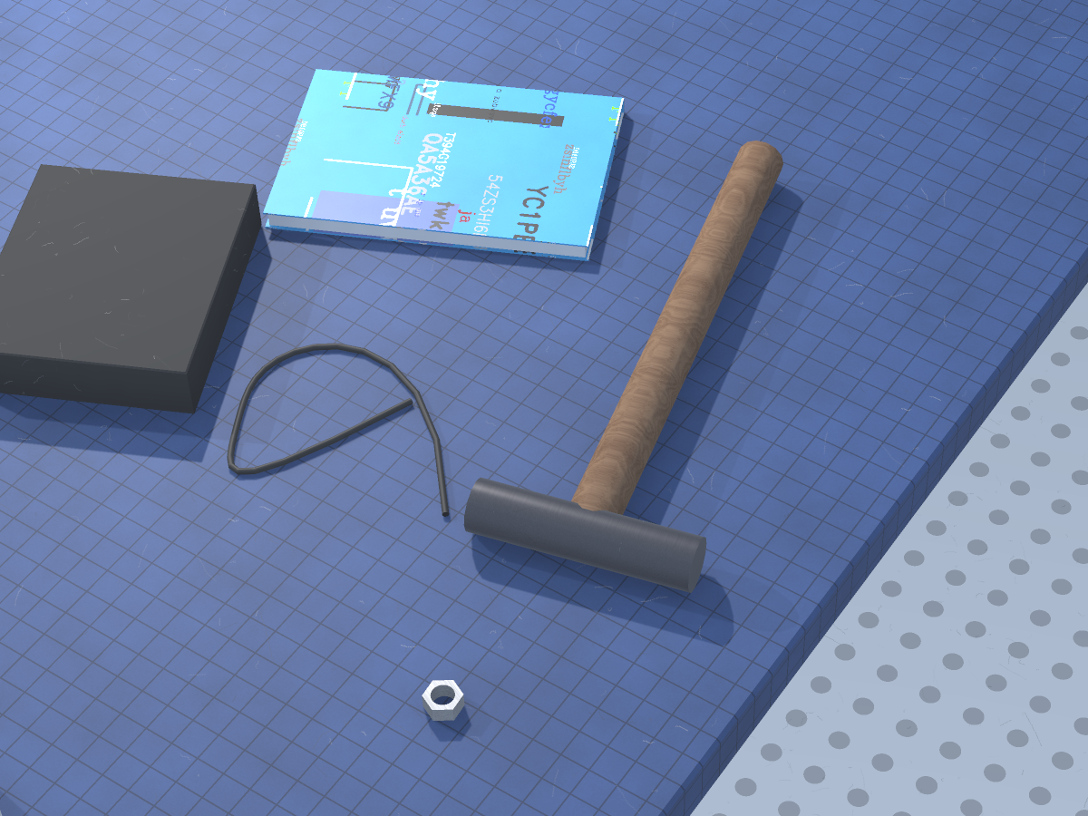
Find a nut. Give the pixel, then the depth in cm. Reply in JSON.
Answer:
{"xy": [442, 691], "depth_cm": 112.0}

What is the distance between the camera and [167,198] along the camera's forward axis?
4.285 feet

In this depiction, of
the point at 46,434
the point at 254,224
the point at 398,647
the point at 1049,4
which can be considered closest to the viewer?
the point at 398,647

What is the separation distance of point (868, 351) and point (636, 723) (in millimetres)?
254

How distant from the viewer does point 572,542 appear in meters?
1.16

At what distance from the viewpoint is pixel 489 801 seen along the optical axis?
3.558ft

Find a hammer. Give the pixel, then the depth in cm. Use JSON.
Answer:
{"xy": [641, 414], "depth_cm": 120.0}

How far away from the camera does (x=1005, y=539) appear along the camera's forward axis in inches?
83.68

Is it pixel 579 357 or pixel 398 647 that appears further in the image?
pixel 579 357

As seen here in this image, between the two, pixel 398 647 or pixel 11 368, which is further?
pixel 11 368

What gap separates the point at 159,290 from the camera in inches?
49.60

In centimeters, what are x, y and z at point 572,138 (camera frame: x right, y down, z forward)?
(1.5, -14.6, 135.6)

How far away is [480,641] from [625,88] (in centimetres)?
39.0

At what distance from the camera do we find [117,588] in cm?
117.0

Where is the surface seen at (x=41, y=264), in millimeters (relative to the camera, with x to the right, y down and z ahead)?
(-255, -73, 1275)

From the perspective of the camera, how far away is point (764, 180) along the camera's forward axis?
131.4 centimetres

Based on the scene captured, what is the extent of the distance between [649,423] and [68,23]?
1.551ft

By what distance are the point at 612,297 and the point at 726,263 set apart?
62 mm

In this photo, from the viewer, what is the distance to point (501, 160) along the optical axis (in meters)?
1.35
